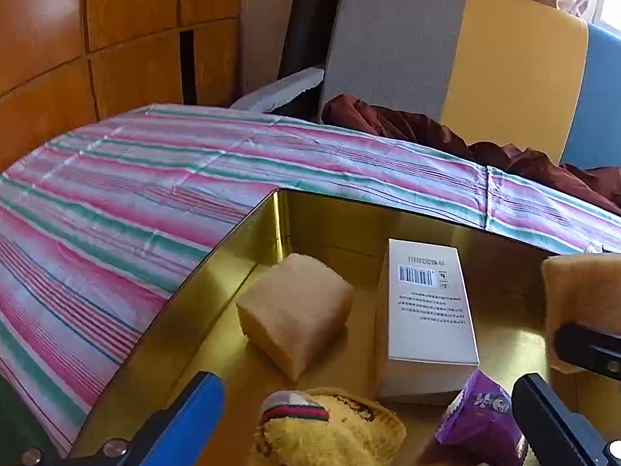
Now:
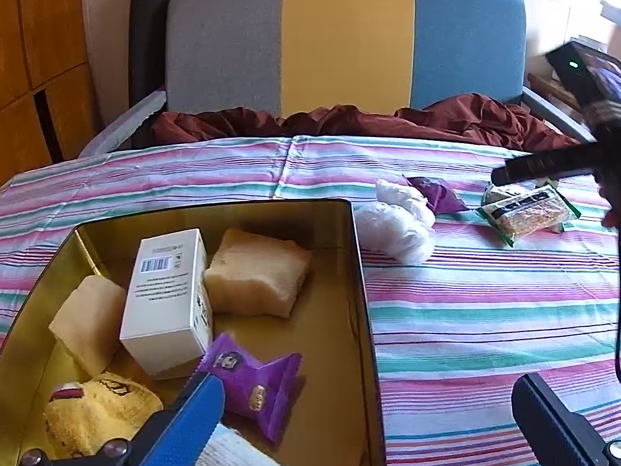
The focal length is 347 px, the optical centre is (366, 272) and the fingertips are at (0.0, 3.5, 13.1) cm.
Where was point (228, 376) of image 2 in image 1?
[501, 419]
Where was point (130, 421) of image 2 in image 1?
[375, 453]
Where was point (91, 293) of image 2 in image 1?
[306, 279]
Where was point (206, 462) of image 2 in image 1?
out of view
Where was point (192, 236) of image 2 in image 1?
[452, 255]
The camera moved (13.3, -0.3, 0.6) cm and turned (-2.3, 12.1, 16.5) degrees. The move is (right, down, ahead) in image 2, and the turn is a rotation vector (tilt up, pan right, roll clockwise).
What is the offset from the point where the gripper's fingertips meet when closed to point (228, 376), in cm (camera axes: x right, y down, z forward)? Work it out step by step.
In image 1: (501, 419)
Lens distortion: too large to triangulate
Depth by eye ≈ 17.6 cm
Right of the camera ≈ -7.7 cm
Down from the camera ≈ 5.8 cm
From the fingertips = (right, down, depth) − fingertips = (-7.7, 5.8, 17.6) − (0.0, 3.5, 13.1) = (-7.7, 2.3, 4.5) cm
If I closed now, would that point be between the fingertips? no
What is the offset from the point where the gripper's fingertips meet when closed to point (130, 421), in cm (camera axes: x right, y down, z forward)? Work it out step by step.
In image 1: (375, 453)
Lens distortion: too large to triangulate
Depth by eye ≈ 15.2 cm
Right of the camera ≈ -13.7 cm
Down from the camera ≈ 8.6 cm
From the fingertips = (right, down, depth) − fingertips = (-13.7, 8.6, 15.2) − (0.0, 3.5, 13.1) = (-13.7, 5.1, 2.1) cm
If I closed now, would that point be between the fingertips? no
